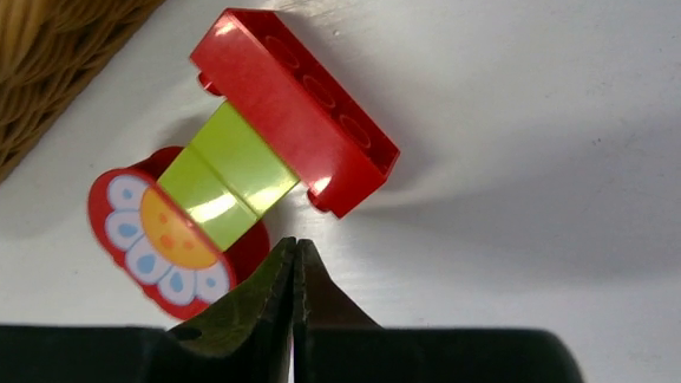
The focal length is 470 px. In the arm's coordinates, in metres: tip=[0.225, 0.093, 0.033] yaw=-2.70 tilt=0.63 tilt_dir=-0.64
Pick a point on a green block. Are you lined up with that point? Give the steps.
Green block: at (230, 147)
Spot straight below the gripper: (320, 222)
Gap right in the image ≈ -0.017 m
Gap up in the image ≈ 0.034 m
Image right, in the arm's axes = (cos(yaw), sin(yaw)) = (cos(-2.70), sin(-2.70)) = (-0.904, -0.427)
Image up, in the arm's axes = (-sin(yaw), cos(yaw)) = (0.427, -0.904)
Move = gap right · image right + gap up · image up = -0.017 · (-0.904, -0.427) + 0.034 · (0.427, -0.904) = (0.030, -0.023) m
Target = tip + move = (0.225, 0.093) + (0.030, -0.023) = (0.255, 0.070) m
Distance to move = √(0.030² + (-0.023)²) = 0.038 m
Lined up (within 0.02 m)? 0.038 ≥ 0.02, so no
